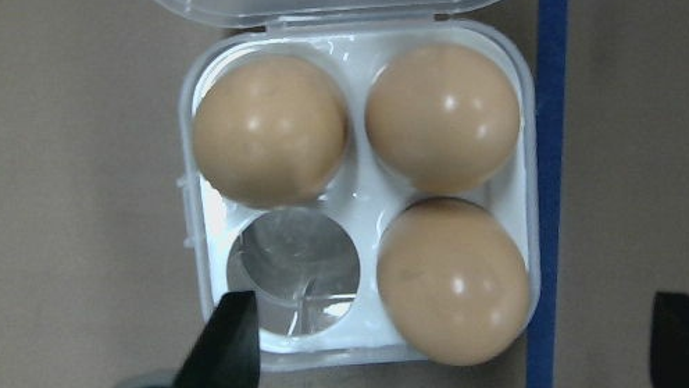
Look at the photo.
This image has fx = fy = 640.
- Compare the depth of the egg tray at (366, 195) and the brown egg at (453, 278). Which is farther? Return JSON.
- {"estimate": "egg tray"}
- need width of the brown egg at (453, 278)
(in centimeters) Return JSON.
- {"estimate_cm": 3.9}
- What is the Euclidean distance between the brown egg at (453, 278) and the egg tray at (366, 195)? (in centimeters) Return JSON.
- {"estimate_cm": 3.8}
